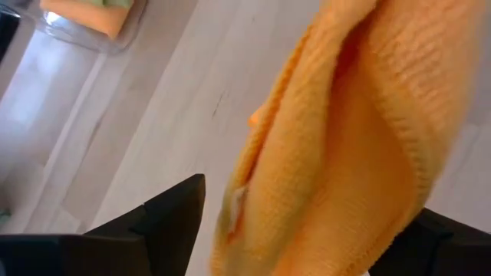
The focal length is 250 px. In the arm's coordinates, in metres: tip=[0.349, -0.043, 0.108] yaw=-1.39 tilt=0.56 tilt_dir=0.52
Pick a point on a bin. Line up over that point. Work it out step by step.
Bin: pixel (93, 24)
Going straight down, the gripper lands at: (286, 183)
Error right in the picture ≈ -0.202 m
Error up in the picture ≈ 0.173 m
Picture right, in the arm's axes = (cos(yaw), sin(yaw)) = (cos(-1.39), sin(-1.39)) = (0.180, -0.984)
Picture up, in the arm's axes = (-sin(yaw), cos(yaw)) = (0.984, 0.180)
Move = error right × picture right + error up × picture up = -0.202 × (0.180, -0.984) + 0.173 × (0.984, 0.180) = (0.134, 0.230) m
New position = tip + move = (0.349, -0.043) + (0.134, 0.230) = (0.483, 0.187) m
Distance to move = √(0.134² + 0.230²) = 0.266 m
Lined up before moving (within 0.02 m)? 0.266 ≥ 0.02, so no
